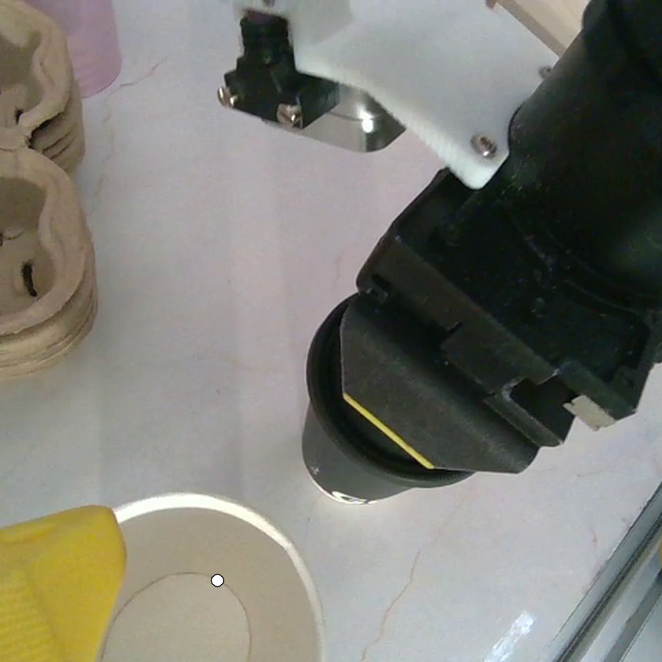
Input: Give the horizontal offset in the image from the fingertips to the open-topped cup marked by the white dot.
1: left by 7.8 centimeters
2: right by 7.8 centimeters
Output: 1
